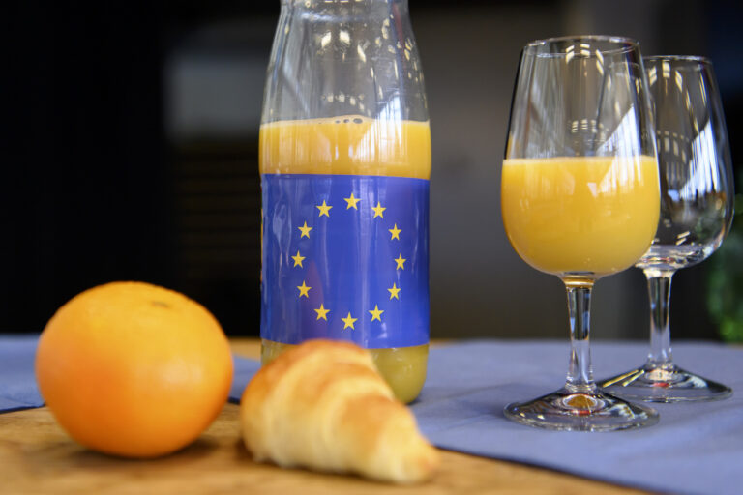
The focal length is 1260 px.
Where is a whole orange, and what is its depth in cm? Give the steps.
Pixel: (133, 369)
Opposite edges: (36, 358), (231, 379)
Apparent size = √((231 - 36)² + (379 - 358)²) = 196 px
Real size ≈ 7.2 cm
Distance from the camera = focal length × real size / apparent size = 1260 × 7.2 / 196 = 46.3 cm
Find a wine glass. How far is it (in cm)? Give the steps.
Pixel: (579, 198)
Opposite edges: (579, 39), (579, 427)
Apparent size = 427 - 39 = 388 px
Real size ≈ 16.3 cm
Distance from the camera = focal length × real size / apparent size = 1260 × 16.3 / 388 = 52.9 cm
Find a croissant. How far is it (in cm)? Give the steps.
Pixel: (333, 416)
Opposite edges: (248, 385), (437, 456)
Apparent size = √((437 - 248)² + (456 - 385)²) = 202 px
Real size ≈ 7.1 cm
Distance from the camera = focal length × real size / apparent size = 1260 × 7.1 / 202 = 44.3 cm
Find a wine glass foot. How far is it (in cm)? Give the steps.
Pixel: (580, 411)
Opposite edges: (503, 411), (656, 415)
Apparent size = √((656 - 503)² + (415 - 411)²) = 153 px
Real size ≈ 6.3 cm
Distance from the camera = focal length × real size / apparent size = 1260 × 6.3 / 153 = 51.9 cm
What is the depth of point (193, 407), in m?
0.462
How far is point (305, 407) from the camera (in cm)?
44.1
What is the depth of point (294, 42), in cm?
57.0
